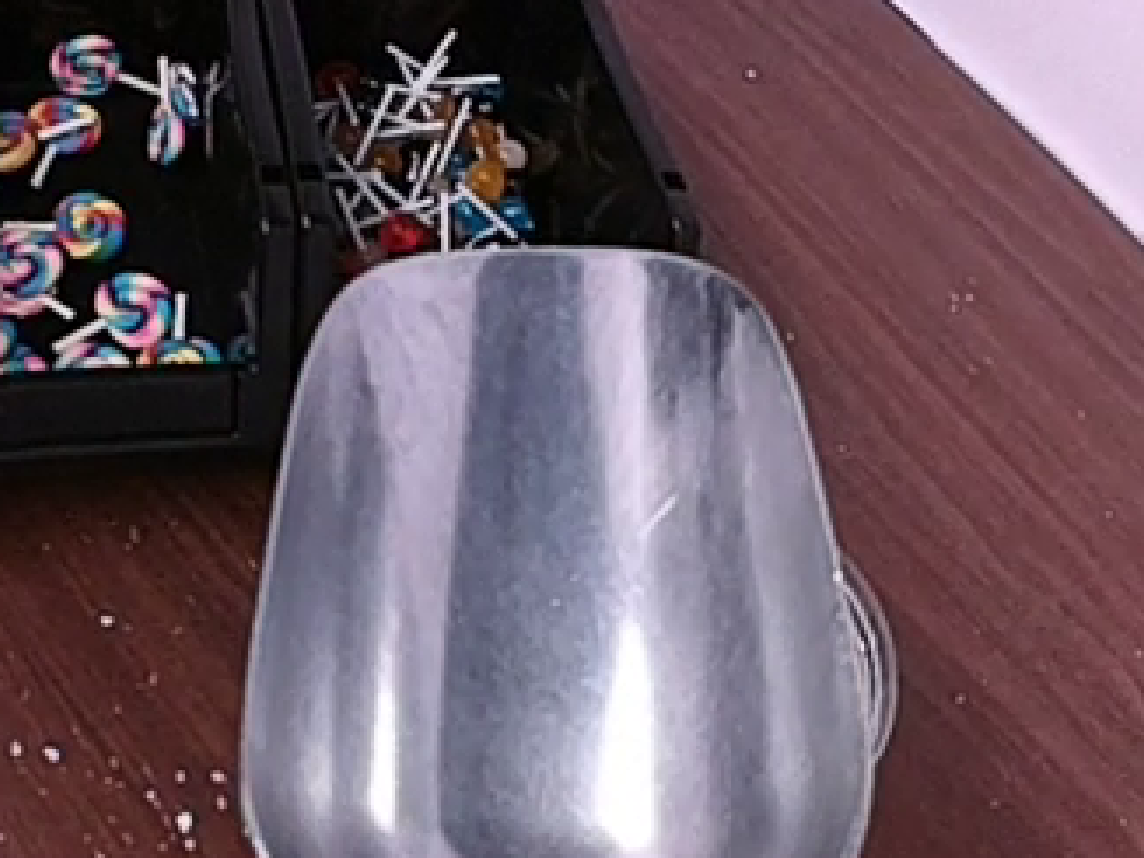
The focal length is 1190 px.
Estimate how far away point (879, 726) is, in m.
0.363
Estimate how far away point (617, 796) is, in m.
0.113
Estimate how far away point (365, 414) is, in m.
0.134
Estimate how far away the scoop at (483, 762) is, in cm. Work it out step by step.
Actual size ~ 5.7 cm
Endpoints: (247, 727), (867, 819)
Size in the image = sqrt((867 - 247)**2 + (819 - 727)**2) = 627 px
Depth = focal length * actual size / size in the image = 1190 * 5.7 / 627 = 10.8 cm
